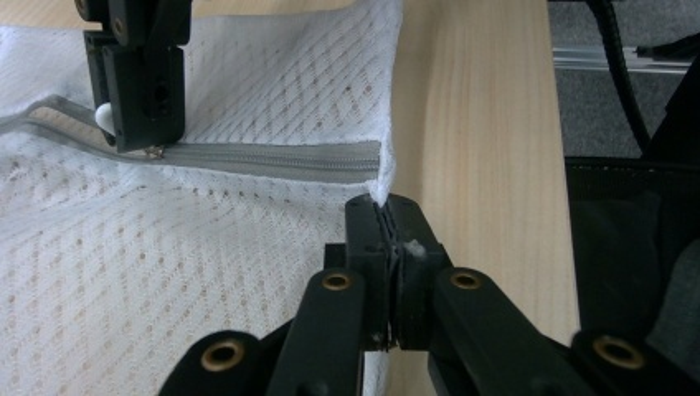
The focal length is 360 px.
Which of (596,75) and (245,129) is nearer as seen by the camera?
(245,129)

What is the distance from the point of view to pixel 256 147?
137 mm

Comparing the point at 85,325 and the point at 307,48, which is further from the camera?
the point at 307,48

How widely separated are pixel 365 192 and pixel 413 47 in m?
0.095

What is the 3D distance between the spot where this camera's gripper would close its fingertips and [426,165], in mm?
36

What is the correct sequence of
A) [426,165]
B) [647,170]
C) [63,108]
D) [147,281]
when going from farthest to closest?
[647,170] → [63,108] → [426,165] → [147,281]

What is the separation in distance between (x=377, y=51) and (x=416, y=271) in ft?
0.353

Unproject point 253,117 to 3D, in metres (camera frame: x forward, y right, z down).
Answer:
(0.151, -0.040, -0.034)

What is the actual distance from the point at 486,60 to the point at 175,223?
14.6 cm

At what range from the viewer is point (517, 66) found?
157mm

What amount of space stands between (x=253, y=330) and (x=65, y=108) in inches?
6.08

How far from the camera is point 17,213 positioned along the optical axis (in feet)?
0.454

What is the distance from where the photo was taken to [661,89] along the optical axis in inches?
28.21

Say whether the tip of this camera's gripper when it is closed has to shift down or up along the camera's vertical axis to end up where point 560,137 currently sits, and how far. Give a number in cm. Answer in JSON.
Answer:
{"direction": "up", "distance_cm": 2.9}

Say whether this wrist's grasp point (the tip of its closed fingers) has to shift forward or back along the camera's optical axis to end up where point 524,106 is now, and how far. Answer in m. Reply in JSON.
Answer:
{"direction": "forward", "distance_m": 0.033}

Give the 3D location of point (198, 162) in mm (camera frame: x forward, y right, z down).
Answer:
(137, -57, -13)

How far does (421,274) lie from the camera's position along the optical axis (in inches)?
2.78

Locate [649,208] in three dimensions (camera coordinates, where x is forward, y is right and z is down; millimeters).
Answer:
(181, 154, 6)

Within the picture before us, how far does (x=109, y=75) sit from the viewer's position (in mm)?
114

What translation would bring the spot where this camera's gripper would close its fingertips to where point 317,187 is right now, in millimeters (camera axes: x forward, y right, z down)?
(6, -21, -10)

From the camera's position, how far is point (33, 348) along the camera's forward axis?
0.116 m

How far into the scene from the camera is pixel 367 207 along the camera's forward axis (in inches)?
3.64

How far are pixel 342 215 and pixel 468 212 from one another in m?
0.045

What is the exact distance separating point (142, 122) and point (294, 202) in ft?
0.213

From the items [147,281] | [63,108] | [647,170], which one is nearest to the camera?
[147,281]

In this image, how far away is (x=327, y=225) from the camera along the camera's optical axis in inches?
4.49
